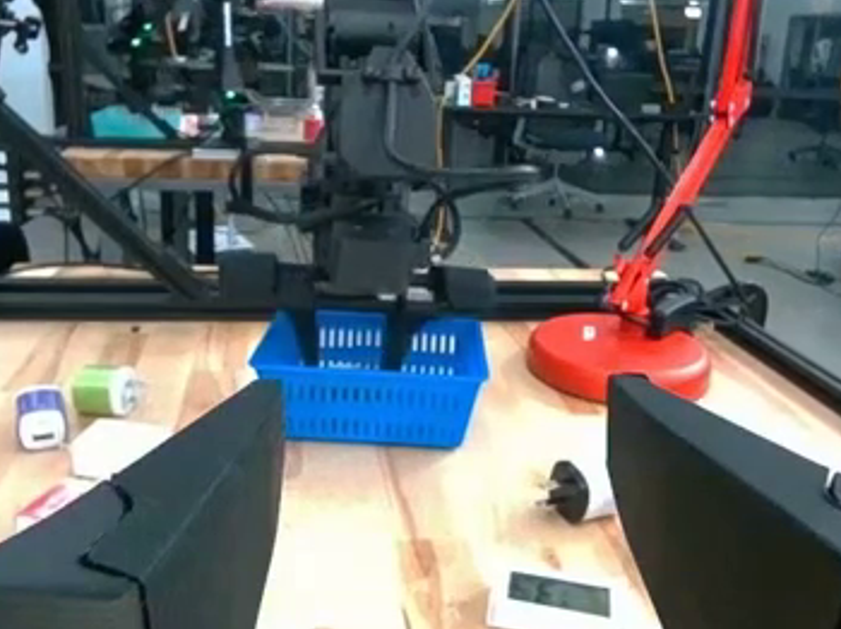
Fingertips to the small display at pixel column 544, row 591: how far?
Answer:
Around 299 millimetres
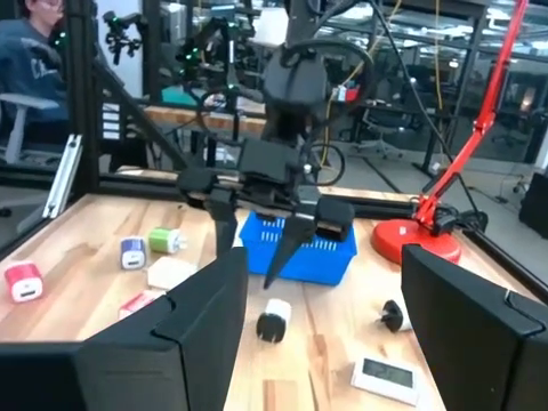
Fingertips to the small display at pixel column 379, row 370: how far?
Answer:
Around 286 millimetres
